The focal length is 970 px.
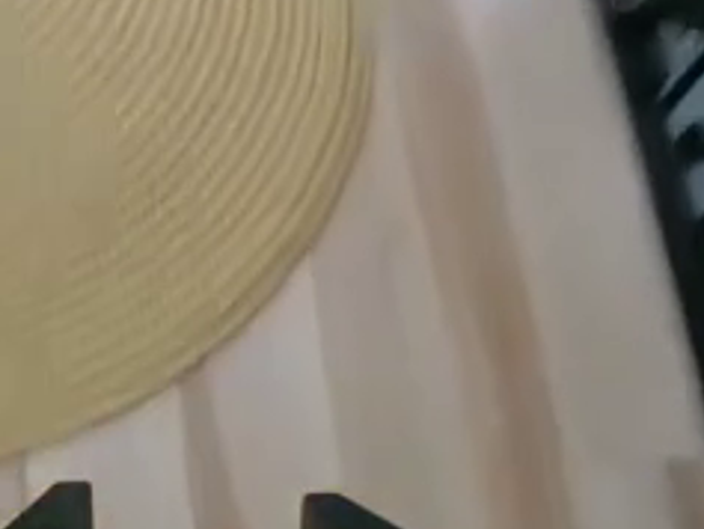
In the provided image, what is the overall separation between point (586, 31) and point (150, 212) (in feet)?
0.66

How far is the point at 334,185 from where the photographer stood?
31.1 centimetres

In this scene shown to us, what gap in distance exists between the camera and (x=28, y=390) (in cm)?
23.5

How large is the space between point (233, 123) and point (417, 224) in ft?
0.22

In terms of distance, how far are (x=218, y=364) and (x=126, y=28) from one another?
0.353ft

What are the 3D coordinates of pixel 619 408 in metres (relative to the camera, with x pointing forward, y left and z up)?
(0.336, -0.084, -0.048)

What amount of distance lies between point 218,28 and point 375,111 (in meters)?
0.06

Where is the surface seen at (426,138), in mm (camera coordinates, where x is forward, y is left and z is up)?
(338, -22, 41)

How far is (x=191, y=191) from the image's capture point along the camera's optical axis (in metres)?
0.28

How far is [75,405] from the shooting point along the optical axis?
24.0 centimetres

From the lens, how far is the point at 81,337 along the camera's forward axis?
24.8cm

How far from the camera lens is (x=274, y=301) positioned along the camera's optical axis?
28.5 centimetres

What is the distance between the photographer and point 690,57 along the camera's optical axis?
0.39m

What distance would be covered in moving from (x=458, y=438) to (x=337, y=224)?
7.4 centimetres

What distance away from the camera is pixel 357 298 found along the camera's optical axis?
0.30 meters

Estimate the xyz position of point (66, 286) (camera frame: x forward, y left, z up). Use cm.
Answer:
(25.2, 7.7, -0.5)

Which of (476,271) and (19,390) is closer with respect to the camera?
(19,390)

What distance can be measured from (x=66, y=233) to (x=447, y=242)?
126mm

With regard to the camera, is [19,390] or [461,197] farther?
[461,197]

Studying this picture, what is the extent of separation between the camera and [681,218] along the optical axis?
0.38 meters
